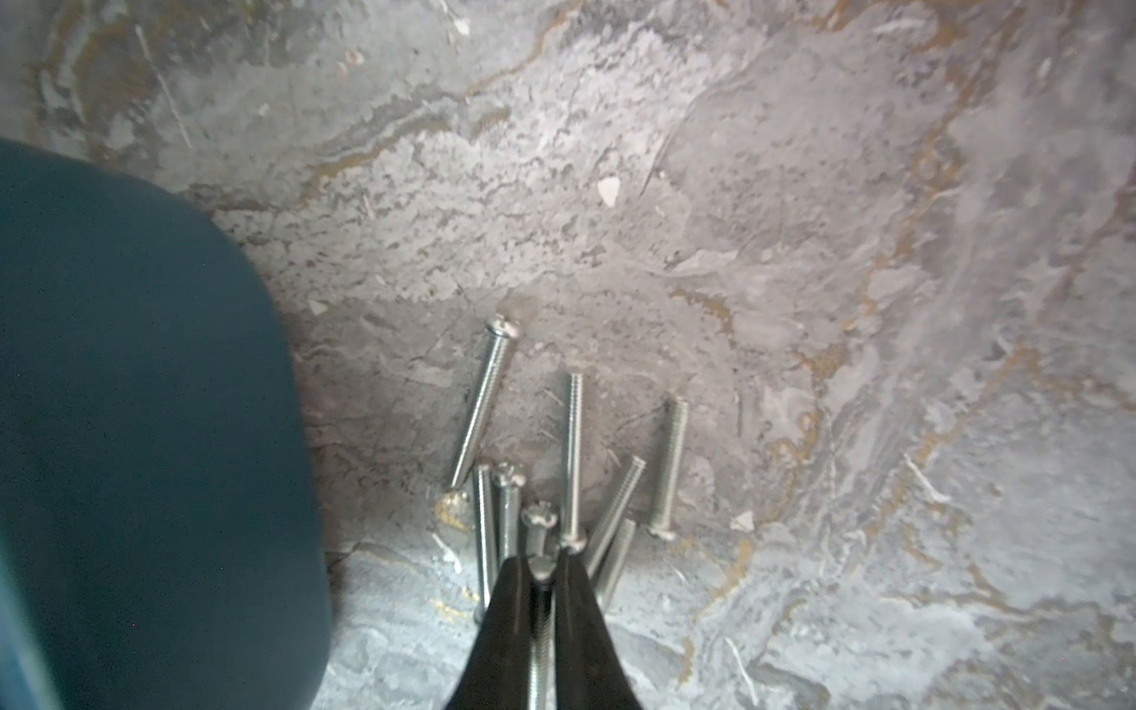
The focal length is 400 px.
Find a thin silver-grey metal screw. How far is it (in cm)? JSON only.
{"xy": [503, 329], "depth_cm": 9.2}
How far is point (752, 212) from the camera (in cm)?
9.2
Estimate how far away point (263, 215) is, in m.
0.10
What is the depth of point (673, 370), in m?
0.10
